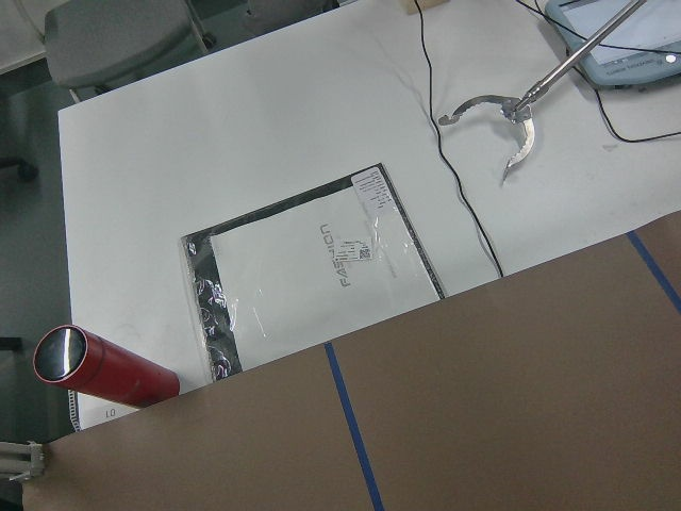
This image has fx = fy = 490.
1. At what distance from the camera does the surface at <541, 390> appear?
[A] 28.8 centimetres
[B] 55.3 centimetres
[B]
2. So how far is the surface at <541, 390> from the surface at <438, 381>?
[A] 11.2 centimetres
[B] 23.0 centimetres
[A]
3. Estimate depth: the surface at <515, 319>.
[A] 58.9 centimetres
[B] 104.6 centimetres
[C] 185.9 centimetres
[A]
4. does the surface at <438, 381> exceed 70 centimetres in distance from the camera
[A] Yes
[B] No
[B]
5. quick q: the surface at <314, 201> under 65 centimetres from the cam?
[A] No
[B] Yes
[A]
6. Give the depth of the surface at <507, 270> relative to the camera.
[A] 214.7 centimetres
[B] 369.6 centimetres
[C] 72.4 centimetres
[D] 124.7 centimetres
[C]
